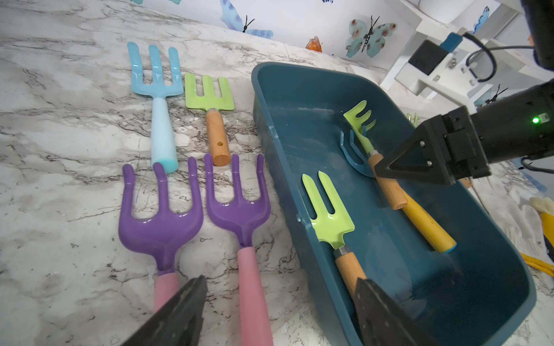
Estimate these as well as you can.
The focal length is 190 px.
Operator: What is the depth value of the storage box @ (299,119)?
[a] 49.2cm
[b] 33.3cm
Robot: b
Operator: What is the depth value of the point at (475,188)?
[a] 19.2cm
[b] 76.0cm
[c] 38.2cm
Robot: c
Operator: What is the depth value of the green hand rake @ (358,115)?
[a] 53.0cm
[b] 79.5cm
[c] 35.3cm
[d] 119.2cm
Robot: c
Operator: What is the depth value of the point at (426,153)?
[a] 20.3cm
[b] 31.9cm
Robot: a
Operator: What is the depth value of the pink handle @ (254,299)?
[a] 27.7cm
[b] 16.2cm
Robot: b
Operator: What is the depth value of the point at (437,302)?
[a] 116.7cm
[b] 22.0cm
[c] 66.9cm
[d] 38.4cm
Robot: b
